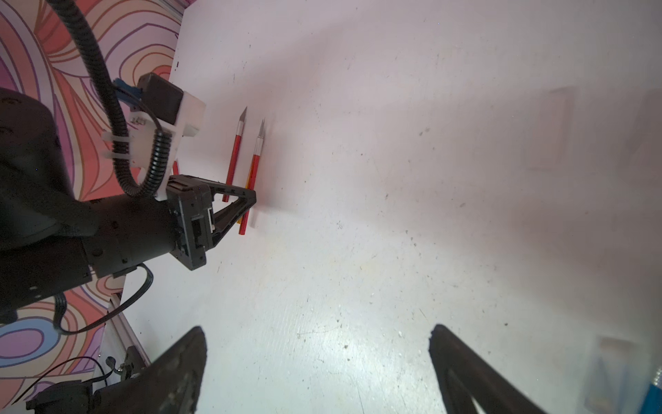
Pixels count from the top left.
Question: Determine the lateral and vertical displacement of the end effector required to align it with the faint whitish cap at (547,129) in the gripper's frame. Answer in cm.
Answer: Shift 15 centimetres right and 6 centimetres up.

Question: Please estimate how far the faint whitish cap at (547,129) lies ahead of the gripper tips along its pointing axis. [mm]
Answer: Roughly 94 millimetres.

